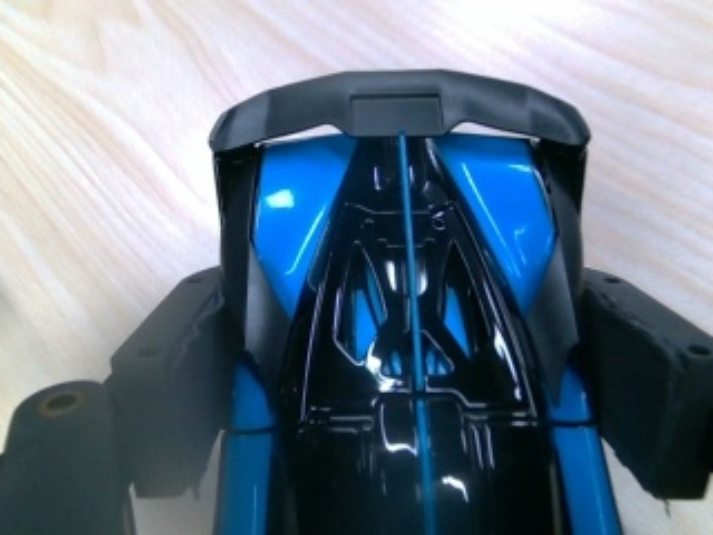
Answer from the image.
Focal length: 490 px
- Check: the point at x=370, y=451 nearer than 10 cm to camera? Yes or no?
- Yes.
- What is the distance between the camera and the blue toy car at x=406, y=335?
- About 7.5 cm.
- Which sits in front relative to the camera, the point at x=348, y=195 or the point at x=431, y=47?
- The point at x=348, y=195.
- Work out how far the point at x=210, y=315 is from the camera's viewpoint.
- About 7.7 cm.
- Say how far the blue toy car at x=406, y=335 is from the point at x=370, y=451.
- About 1.8 cm.
